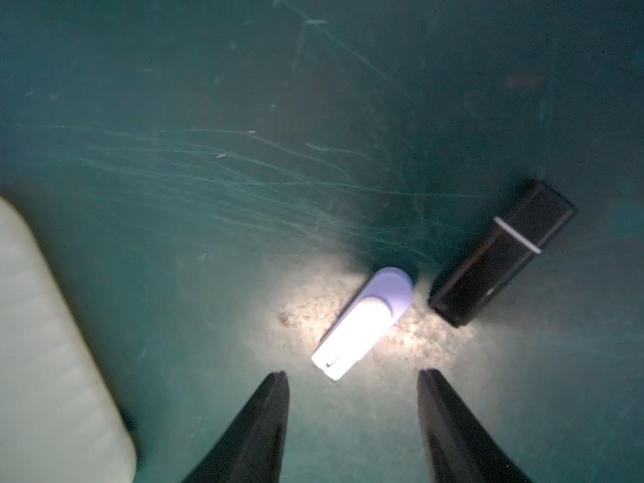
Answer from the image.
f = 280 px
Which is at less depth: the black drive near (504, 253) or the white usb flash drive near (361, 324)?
The black drive.
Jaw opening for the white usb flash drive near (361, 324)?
0.8 inches.
